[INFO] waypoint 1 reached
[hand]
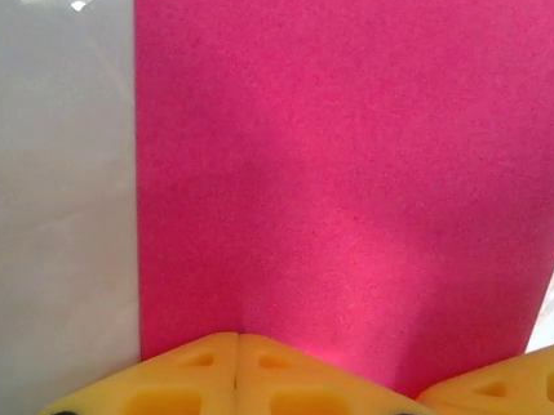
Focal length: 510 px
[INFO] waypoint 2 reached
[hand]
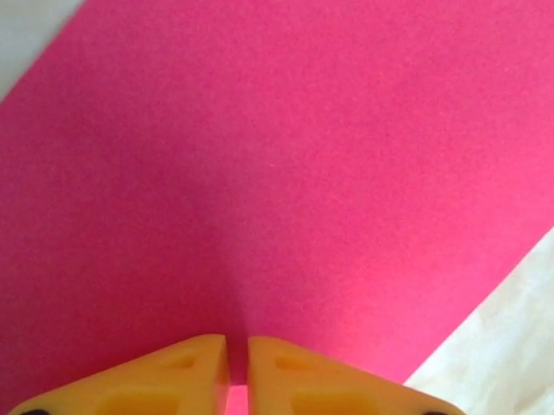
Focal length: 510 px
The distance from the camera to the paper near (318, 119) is 9cm.
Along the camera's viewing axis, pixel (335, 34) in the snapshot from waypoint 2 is 8cm out.
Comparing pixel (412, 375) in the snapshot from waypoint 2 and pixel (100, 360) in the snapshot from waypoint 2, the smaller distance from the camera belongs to pixel (100, 360) in the snapshot from waypoint 2.
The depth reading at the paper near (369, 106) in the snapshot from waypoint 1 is 8cm.
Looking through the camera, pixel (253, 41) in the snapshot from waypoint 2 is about 7cm away.
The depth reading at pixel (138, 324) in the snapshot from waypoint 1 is 8cm.
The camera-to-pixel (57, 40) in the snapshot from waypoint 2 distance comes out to 6cm.
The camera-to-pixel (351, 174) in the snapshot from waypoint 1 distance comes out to 9cm.
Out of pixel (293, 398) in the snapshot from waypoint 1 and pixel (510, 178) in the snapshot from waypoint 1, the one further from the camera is pixel (510, 178) in the snapshot from waypoint 1.
